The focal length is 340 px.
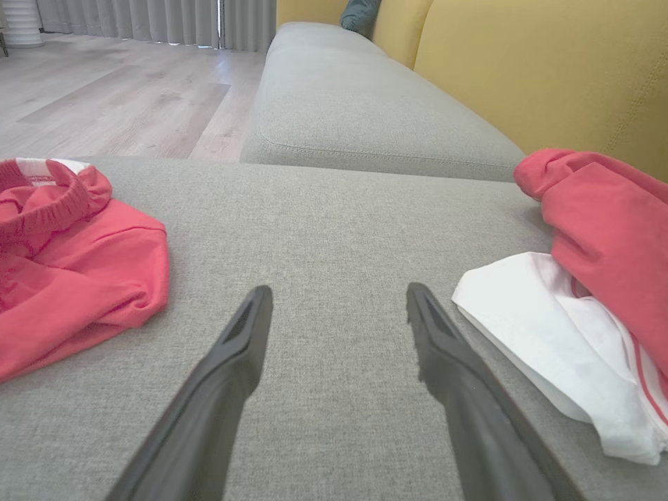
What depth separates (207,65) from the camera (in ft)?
8.383

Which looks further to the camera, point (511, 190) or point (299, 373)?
point (511, 190)

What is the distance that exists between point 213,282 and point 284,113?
0.505 meters

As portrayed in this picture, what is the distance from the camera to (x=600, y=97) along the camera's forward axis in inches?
22.60

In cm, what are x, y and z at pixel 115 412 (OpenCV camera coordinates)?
(-10.1, 7.5, 15.2)

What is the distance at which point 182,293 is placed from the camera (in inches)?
8.24

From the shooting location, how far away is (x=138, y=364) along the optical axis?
0.170m

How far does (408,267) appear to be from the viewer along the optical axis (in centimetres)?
25.2

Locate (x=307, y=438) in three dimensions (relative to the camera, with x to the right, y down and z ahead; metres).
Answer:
(-0.012, 0.087, 0.152)

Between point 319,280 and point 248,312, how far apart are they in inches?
5.51

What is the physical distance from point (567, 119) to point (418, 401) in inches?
27.51

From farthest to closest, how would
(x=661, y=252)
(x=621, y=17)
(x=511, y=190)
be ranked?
1. (x=621, y=17)
2. (x=511, y=190)
3. (x=661, y=252)

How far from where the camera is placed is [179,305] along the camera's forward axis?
0.202 meters

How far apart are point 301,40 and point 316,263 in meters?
1.537

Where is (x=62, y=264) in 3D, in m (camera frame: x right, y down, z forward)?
(-0.161, 0.008, 0.199)

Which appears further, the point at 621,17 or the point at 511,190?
the point at 621,17

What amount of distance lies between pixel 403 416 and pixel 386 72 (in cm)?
108.5

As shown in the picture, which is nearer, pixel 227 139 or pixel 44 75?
pixel 227 139

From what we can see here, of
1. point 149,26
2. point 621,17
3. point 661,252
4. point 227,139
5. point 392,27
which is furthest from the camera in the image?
point 149,26

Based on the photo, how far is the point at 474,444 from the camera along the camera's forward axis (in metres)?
0.061

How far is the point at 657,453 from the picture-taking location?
0.489ft

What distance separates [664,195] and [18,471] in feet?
1.635

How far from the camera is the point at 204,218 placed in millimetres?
279
